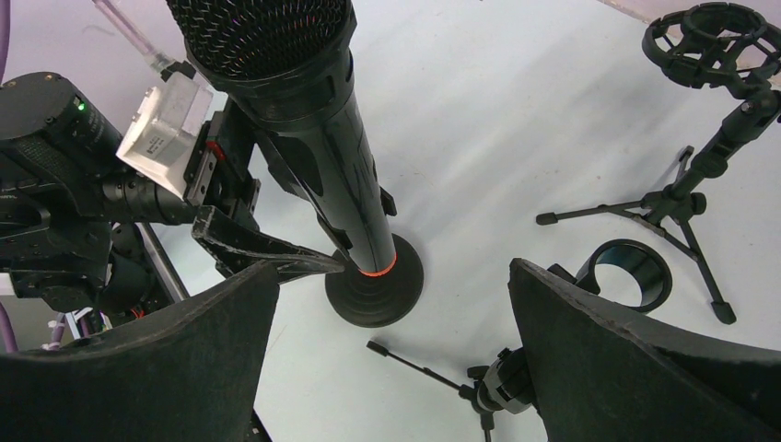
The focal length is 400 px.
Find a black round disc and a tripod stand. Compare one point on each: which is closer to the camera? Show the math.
Black round disc: pixel (372, 301), depth ~ 42.5 cm
Tripod stand: pixel (676, 203), depth ~ 36.3 cm
Depths: 36.3 < 42.5
Answer: tripod stand
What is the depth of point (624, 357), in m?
0.076
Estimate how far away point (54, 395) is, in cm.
5.2
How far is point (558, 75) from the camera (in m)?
0.536
